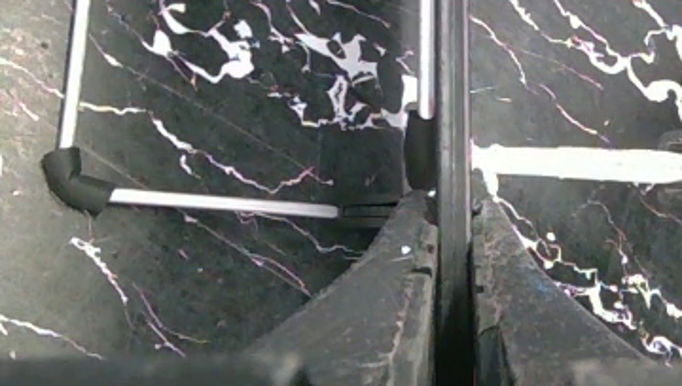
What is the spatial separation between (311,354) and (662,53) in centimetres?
43.8

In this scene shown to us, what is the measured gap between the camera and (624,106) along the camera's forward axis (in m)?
0.434

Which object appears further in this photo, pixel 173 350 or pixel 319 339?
pixel 173 350

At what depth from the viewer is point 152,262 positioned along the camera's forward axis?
297 mm

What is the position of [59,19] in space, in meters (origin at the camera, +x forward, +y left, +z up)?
(0.296, 0.096, 0.061)

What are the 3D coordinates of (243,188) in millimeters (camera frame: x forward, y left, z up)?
(317, 35, 2)

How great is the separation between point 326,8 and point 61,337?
0.164m

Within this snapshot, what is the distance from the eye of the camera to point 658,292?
417mm

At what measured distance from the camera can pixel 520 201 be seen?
0.384 metres

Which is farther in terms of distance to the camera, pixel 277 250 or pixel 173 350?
pixel 277 250

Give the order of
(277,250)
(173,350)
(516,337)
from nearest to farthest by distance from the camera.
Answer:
(516,337) → (173,350) → (277,250)

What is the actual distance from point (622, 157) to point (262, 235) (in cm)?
13.8

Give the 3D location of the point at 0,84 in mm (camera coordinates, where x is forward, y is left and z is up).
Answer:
(284, 110, 36)

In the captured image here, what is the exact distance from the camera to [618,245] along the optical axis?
410 millimetres

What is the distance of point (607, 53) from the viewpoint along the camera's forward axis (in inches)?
17.13

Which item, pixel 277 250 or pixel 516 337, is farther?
pixel 277 250

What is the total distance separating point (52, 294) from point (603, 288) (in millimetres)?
251

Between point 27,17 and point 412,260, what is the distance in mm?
228

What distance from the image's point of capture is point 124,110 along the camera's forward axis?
0.301 m

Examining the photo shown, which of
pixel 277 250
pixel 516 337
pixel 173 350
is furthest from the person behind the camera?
pixel 277 250

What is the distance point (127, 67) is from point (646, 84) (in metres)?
0.287

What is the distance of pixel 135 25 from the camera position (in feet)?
1.012

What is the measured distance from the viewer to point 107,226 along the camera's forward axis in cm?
29.2
